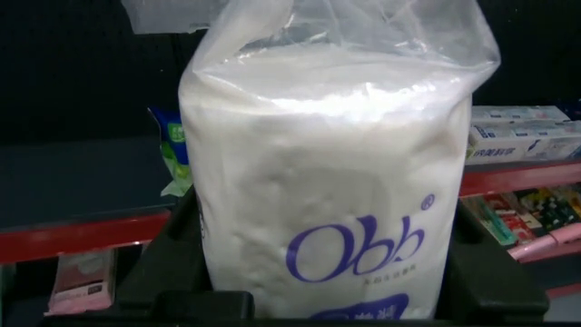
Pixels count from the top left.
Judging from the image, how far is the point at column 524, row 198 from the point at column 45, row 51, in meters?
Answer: 1.358 m.
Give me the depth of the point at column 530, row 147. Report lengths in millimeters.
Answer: 469 mm.
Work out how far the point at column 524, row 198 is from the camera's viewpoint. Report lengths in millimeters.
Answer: 1025 mm.
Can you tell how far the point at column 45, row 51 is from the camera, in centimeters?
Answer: 49.4 cm.
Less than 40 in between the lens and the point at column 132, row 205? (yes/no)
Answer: Yes.
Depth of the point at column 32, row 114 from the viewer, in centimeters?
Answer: 47.5 cm.
